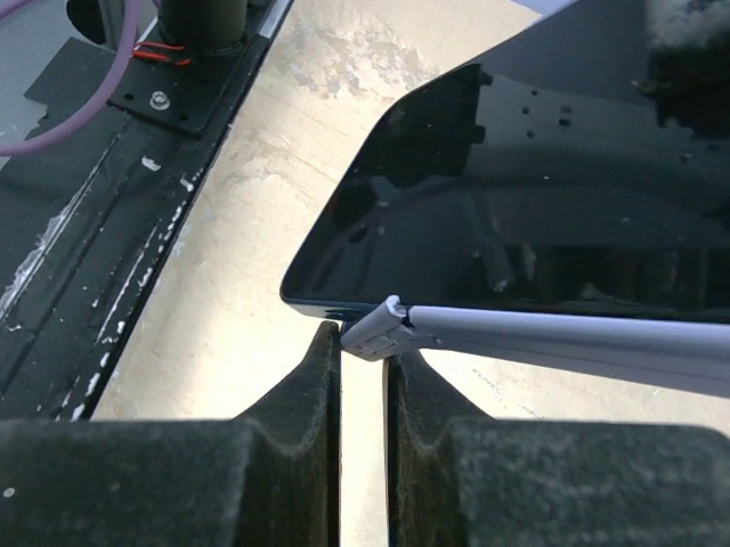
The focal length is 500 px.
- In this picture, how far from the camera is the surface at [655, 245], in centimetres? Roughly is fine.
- about 6 centimetres
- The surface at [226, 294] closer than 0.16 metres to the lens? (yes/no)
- no
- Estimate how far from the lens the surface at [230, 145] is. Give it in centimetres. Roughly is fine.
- about 38 centimetres
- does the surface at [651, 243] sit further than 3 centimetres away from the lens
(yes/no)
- yes
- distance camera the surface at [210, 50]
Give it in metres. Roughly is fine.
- about 0.39 metres
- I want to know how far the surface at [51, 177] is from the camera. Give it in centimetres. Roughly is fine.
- about 32 centimetres
